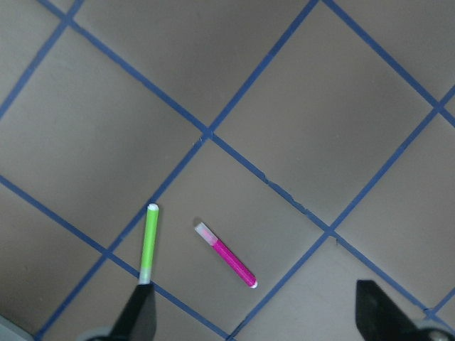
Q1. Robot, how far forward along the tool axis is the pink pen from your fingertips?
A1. roughly 0.329 m

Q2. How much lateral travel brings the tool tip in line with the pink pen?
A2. 0.018 m to the left

